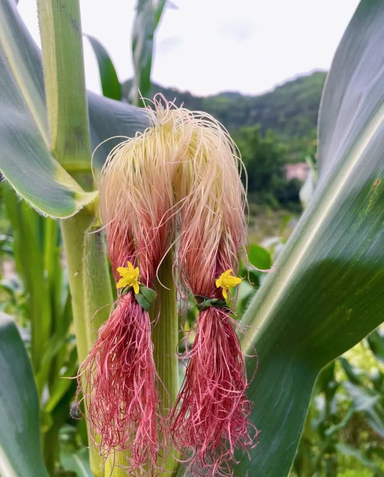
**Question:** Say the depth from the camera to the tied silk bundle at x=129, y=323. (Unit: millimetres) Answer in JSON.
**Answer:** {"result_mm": 259}

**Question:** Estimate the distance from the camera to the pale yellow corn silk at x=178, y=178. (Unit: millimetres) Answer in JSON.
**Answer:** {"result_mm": 268}

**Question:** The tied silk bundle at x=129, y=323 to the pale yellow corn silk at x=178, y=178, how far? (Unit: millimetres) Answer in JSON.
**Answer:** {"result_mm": 81}

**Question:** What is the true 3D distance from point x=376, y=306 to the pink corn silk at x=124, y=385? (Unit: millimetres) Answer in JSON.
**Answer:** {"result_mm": 148}

